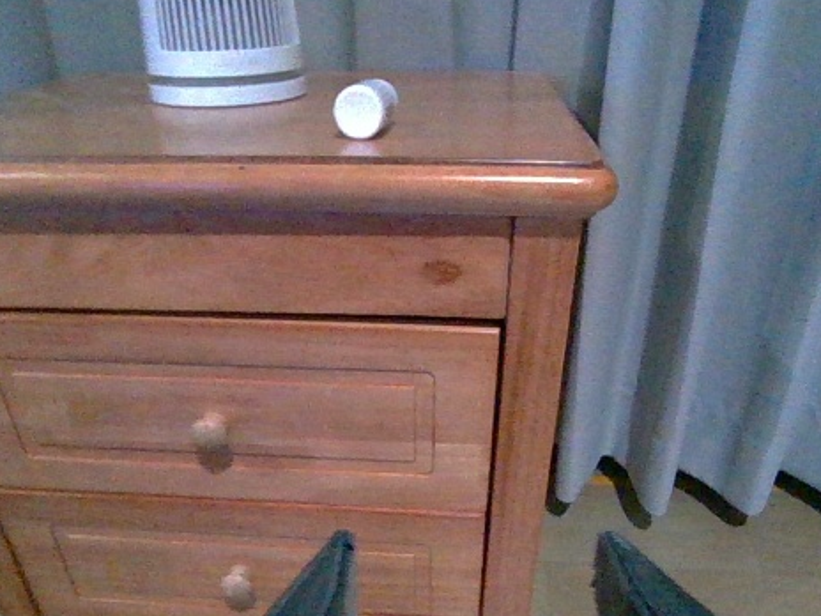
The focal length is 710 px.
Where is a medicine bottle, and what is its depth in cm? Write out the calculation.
Location: (365, 107)
Endpoints: (333, 108), (391, 108)
Apparent size = 391 - 333 = 58 px
Real size ≈ 3.5 cm
Depth = focal length · real size / apparent size = 710 · 3.5 / 58 = 42.8 cm
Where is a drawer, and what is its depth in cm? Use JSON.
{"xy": [80, 411], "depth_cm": 49.4}
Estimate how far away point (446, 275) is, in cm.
41.5
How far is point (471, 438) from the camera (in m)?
0.48
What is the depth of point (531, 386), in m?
0.45
